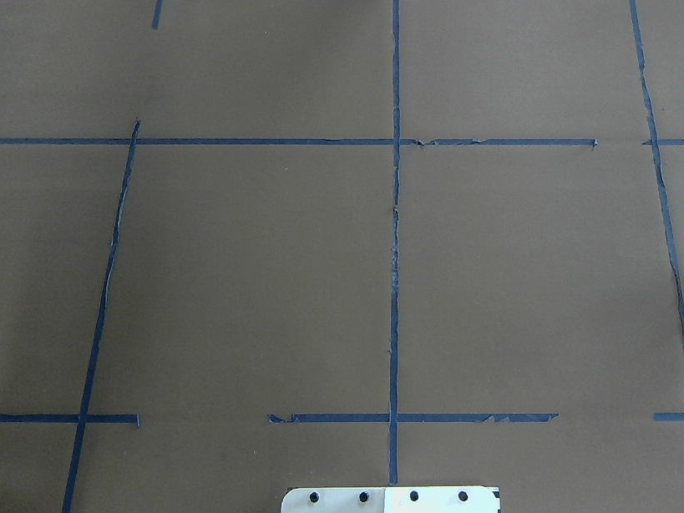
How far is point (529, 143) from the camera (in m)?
0.90
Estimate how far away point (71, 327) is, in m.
0.79
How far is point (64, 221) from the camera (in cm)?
85.1
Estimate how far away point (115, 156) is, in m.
0.89
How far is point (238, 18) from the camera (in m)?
0.98
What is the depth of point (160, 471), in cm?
73.2
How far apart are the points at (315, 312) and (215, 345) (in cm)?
13.9
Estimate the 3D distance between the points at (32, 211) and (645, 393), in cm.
89.7
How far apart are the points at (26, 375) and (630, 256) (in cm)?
83.7
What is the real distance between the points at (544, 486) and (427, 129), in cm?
52.3
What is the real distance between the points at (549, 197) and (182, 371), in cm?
56.6
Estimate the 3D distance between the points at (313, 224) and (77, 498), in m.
0.45
